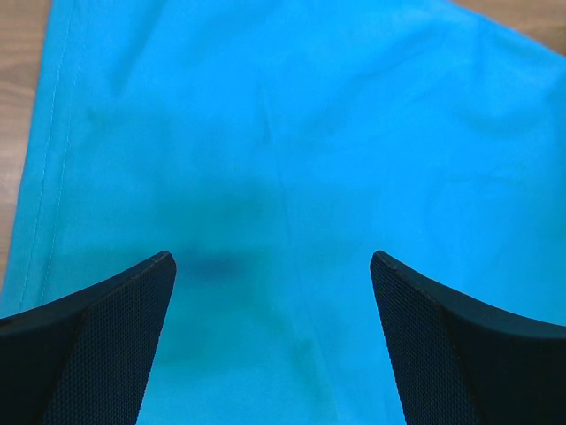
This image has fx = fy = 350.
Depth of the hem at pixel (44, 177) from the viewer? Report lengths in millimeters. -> 178
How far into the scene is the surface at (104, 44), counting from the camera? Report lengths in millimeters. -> 184
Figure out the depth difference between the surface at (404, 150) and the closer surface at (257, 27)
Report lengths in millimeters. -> 34
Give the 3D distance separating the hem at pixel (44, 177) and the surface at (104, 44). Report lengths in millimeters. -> 78
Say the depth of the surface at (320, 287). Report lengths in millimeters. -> 228
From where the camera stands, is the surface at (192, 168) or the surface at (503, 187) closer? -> surface at (192, 168)
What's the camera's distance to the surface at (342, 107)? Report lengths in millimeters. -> 228
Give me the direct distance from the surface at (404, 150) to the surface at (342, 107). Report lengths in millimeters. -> 55
